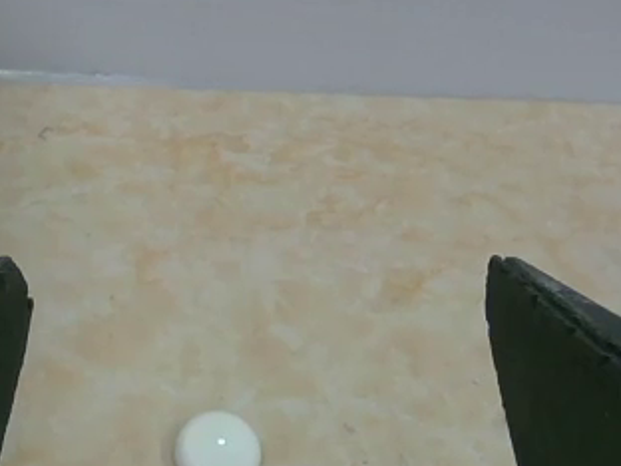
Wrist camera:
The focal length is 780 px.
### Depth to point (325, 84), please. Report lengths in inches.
30.4 inches

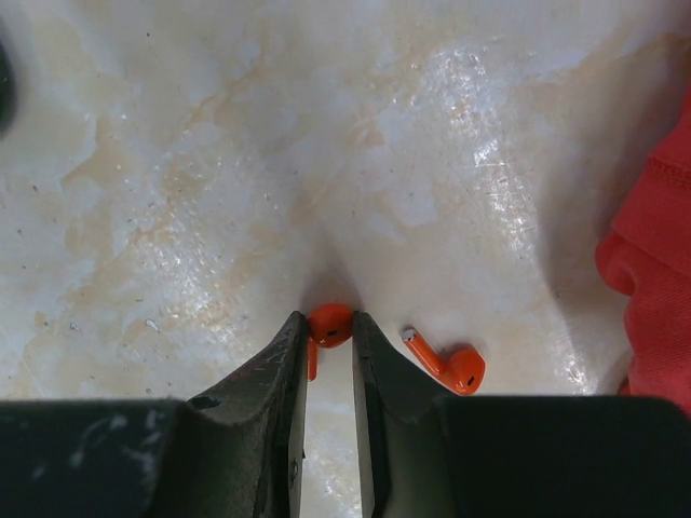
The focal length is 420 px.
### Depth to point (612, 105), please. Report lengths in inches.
4.8 inches

